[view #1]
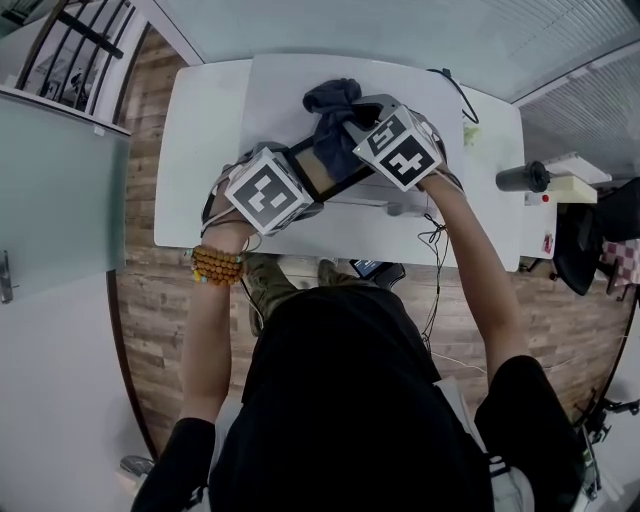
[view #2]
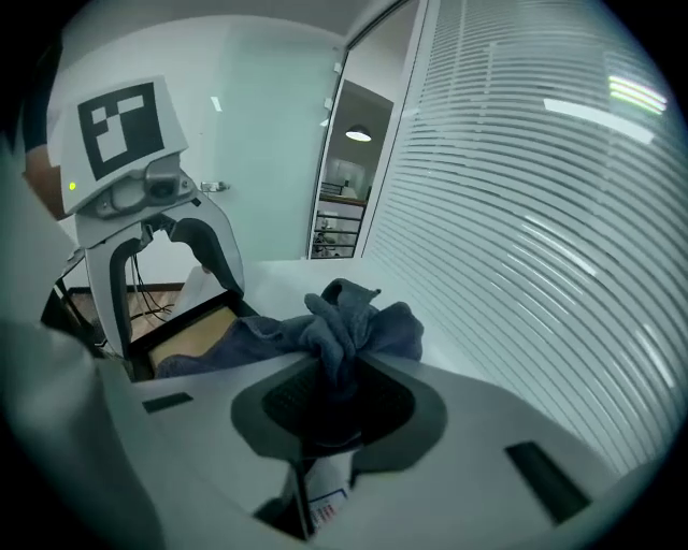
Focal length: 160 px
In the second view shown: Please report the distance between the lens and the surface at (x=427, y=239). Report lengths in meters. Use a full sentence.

Seen from the camera, the surface at (x=427, y=239) lies at a depth of 0.401 m.

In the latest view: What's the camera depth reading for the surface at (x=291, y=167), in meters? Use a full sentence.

The depth of the surface at (x=291, y=167) is 1.099 m.

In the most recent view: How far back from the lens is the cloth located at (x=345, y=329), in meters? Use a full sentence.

The cloth located at (x=345, y=329) is at a depth of 0.106 m.

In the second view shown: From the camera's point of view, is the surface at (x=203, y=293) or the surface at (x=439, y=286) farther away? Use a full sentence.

Between the surface at (x=439, y=286) and the surface at (x=203, y=293), the object deeper in the scene is the surface at (x=439, y=286).

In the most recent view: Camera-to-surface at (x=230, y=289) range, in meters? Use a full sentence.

The distance between the lens and the surface at (x=230, y=289) is 0.149 m.

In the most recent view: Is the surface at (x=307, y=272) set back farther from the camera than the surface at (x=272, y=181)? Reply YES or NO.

NO.

